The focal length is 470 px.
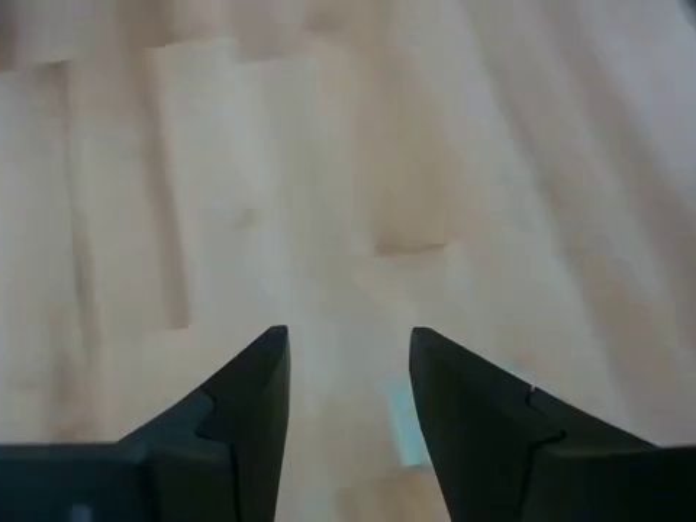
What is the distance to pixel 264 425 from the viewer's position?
0.240 ft

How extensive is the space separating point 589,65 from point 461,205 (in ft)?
0.401

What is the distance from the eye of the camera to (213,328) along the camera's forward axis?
20.5 centimetres

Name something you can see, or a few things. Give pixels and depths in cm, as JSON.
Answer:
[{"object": "packet", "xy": [400, 429], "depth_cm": 20.2}]

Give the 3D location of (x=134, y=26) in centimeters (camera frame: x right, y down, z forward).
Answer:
(-11.8, -12.9, 24.9)

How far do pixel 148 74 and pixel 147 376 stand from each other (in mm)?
157

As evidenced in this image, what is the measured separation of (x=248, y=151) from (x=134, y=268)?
8.0cm

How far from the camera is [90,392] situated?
0.622 ft

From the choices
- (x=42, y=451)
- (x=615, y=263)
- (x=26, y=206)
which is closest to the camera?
(x=42, y=451)

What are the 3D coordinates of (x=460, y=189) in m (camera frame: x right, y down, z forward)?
(0.056, -0.036, 0.243)

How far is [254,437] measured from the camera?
0.066m

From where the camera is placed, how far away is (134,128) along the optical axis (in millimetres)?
230

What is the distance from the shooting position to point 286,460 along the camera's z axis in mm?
192

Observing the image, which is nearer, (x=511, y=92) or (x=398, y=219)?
(x=398, y=219)

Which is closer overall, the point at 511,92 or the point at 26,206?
the point at 26,206

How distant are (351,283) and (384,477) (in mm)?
84

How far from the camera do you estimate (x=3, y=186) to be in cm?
21.2

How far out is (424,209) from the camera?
0.237 meters
